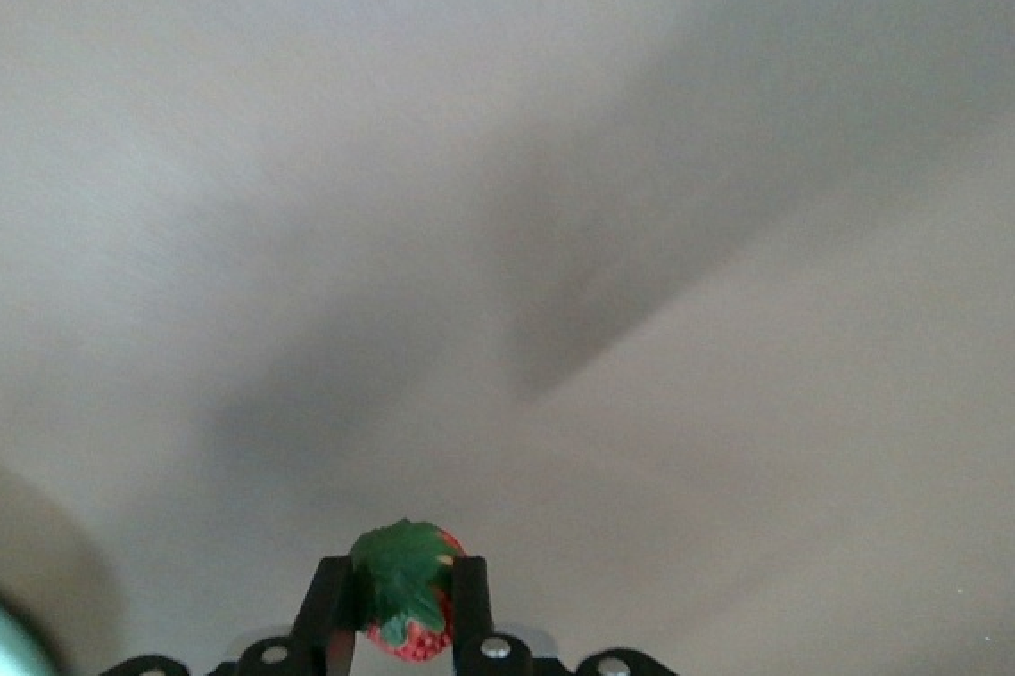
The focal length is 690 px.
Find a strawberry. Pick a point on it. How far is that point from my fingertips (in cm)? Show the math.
Where the fingertips would meet: pixel (403, 591), depth ≈ 16.4 cm
Strawberry: pixel (402, 560), depth ≈ 16.0 cm
Forward = object depth - fingertip depth = 16.0 - 16.4 = -0.4 cm
Right of the fingertips ≈ 0.0 cm
Down from the fingertips ≈ -0.8 cm
Total distance = √(forward² + right² + down²) = √((-0.4)² + 0.0² + (-0.8)²) = 0.9 cm
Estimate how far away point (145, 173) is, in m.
0.218
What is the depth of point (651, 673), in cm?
10.7
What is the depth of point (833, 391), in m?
0.244
